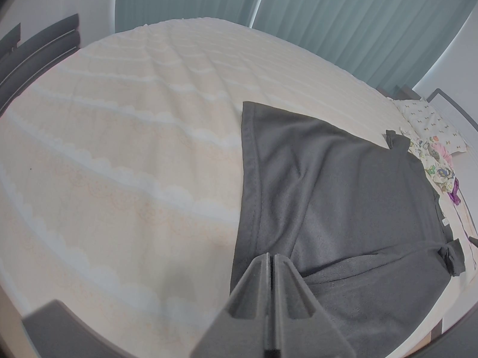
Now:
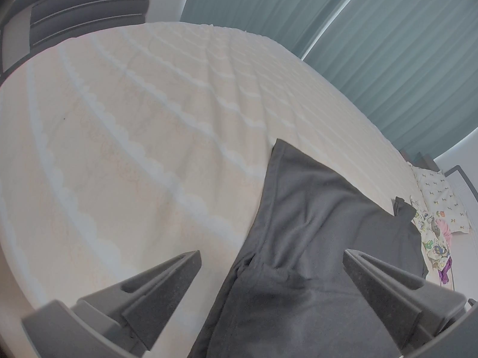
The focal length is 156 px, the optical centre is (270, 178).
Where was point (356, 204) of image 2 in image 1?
[347, 146]
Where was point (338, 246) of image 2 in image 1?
[343, 191]
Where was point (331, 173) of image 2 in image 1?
[312, 121]
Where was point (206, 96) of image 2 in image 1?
[157, 88]
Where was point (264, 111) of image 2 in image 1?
[222, 82]
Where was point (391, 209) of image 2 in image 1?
[384, 143]
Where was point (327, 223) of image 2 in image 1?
[323, 170]
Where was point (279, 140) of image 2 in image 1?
[245, 103]
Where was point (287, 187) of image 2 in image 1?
[269, 146]
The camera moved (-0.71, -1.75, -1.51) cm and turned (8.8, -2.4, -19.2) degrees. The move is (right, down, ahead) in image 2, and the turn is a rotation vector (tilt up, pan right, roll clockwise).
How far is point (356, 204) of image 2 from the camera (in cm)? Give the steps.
In image 1: (347, 146)
Lens distortion: too large to triangulate
Estimated depth ≈ 26.2 cm
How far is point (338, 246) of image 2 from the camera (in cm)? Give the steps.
In image 1: (343, 191)
Lens distortion: too large to triangulate
Estimated depth ≈ 18.1 cm
